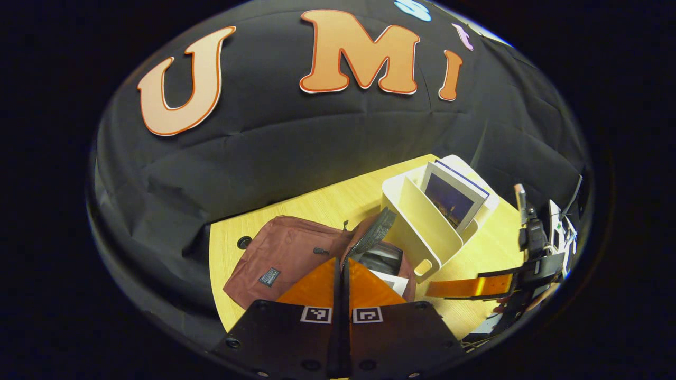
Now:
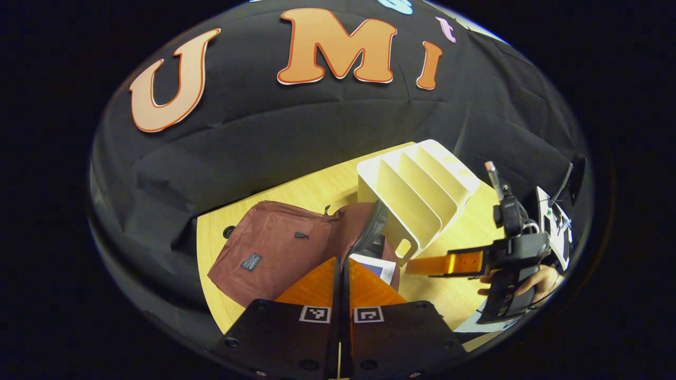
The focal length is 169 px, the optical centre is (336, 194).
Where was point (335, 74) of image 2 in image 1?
[360, 83]
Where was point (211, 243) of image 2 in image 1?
[224, 252]
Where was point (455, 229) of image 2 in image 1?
[473, 247]
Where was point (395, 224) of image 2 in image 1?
[415, 242]
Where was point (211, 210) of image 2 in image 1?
[225, 218]
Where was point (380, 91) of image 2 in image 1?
[404, 103]
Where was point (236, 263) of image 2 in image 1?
[253, 277]
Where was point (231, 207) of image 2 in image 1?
[247, 217]
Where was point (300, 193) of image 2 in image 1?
[318, 206]
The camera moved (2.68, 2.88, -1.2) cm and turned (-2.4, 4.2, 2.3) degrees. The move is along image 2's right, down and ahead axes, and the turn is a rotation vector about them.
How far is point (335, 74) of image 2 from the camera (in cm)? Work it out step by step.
Match in image 1: (360, 83)
Lens distortion: too large to triangulate
Depth ≈ 36.1 cm
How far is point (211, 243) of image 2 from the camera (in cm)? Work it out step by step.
Match in image 1: (224, 252)
Lens distortion: too large to triangulate
Depth ≈ 41.5 cm
